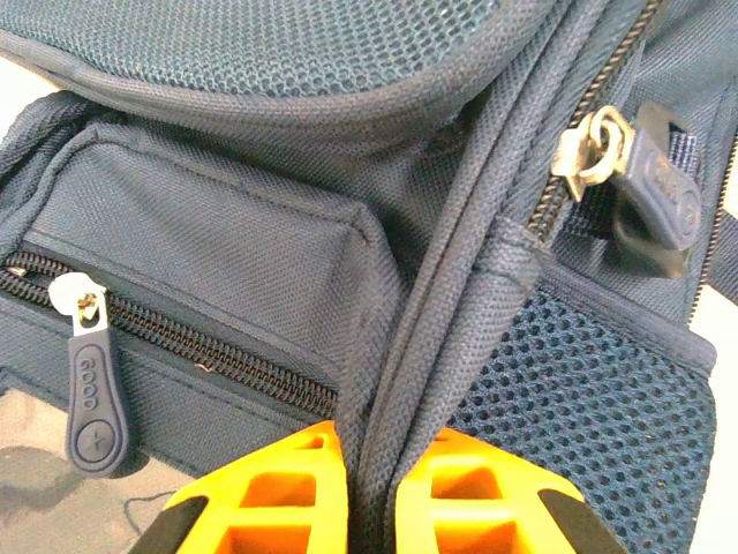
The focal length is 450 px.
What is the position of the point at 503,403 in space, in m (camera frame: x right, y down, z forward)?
(0.035, 0.032, 0.113)

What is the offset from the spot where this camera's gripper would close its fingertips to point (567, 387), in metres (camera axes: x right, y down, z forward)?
(0.049, -0.007, 0.020)

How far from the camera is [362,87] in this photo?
85 mm

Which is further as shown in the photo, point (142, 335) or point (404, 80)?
point (142, 335)

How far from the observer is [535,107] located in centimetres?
8.1

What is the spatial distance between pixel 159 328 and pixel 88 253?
32 mm

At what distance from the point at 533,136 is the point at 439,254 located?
0.090ft

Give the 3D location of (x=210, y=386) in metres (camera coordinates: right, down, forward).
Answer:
(-0.042, 0.030, 0.122)

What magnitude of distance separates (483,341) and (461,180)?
0.094 feet

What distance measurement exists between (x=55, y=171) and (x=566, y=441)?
0.164m

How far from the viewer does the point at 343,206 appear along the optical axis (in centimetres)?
11.8

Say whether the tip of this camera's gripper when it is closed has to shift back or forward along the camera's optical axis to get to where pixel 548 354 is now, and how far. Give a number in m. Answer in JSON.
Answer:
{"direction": "forward", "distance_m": 0.023}

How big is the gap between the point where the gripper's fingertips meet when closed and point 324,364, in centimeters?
2.9

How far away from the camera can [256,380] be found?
0.121m

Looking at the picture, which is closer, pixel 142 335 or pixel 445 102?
pixel 445 102

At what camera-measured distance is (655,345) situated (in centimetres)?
11.7

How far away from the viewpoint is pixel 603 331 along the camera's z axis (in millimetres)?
119

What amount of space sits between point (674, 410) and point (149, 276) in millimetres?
144

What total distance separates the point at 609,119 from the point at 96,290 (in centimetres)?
13.7

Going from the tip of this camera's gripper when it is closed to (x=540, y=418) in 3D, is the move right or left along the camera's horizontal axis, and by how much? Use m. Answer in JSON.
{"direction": "right", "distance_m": 0.041}

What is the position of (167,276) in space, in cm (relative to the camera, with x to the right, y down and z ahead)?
(-5.7, 0.0, 12.9)

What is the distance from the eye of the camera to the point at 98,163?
137 mm

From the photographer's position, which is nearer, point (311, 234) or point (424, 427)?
point (424, 427)

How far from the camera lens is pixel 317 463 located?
2.85 inches

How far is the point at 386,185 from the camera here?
4.49 inches
